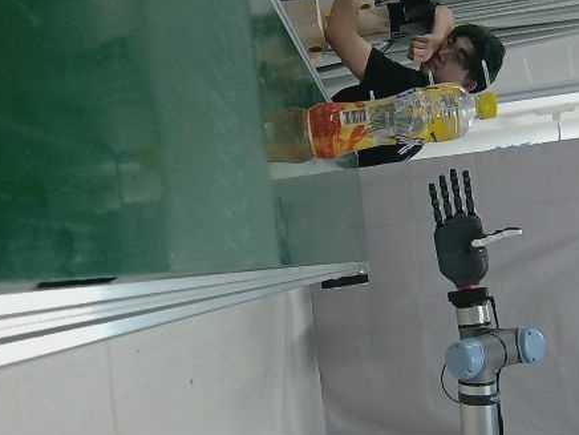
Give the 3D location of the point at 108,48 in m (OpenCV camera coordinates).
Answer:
(-0.068, -0.063, 0.236)

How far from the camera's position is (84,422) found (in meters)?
0.55

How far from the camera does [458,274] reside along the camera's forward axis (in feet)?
4.40

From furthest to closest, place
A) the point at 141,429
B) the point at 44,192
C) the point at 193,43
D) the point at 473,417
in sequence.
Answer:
the point at 473,417 > the point at 141,429 > the point at 193,43 > the point at 44,192

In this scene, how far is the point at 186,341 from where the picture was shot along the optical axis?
0.80 meters

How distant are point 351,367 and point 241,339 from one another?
29.85 inches

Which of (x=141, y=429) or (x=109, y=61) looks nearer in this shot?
(x=109, y=61)

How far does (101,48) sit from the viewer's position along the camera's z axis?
0.754ft

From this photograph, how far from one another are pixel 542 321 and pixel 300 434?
726 mm

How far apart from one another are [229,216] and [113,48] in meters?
0.14

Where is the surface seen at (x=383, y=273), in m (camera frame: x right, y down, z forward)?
(0.263, 0.157, 1.705)

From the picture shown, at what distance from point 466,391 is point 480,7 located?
211.7cm

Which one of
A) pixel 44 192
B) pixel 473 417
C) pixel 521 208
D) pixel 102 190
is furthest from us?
pixel 521 208

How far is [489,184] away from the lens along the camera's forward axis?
1666mm

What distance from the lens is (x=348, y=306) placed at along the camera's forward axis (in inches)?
67.82

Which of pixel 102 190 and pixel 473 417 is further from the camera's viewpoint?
pixel 473 417

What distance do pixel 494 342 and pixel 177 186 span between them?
3.503ft

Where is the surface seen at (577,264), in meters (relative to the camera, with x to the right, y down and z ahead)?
(0.773, 0.124, 1.606)

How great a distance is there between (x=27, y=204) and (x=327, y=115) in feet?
1.96

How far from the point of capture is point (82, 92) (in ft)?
0.69

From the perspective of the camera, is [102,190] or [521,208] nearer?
[102,190]

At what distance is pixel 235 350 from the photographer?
1.00m

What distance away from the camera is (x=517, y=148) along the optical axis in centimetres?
165.9
